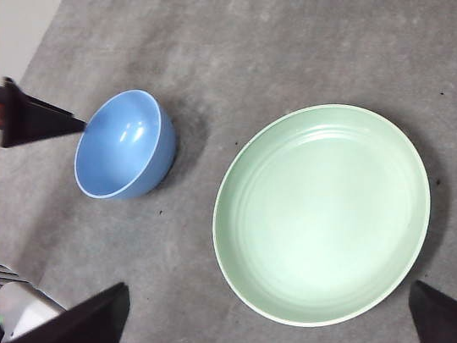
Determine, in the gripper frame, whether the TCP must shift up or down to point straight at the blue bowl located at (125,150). down
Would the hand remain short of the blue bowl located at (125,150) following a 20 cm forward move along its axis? yes
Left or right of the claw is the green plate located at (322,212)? right
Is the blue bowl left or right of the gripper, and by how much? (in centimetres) left: 18.6 cm
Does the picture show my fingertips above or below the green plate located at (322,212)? below
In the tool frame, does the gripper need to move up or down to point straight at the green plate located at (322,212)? down
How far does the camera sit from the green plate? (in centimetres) about 34.8 cm
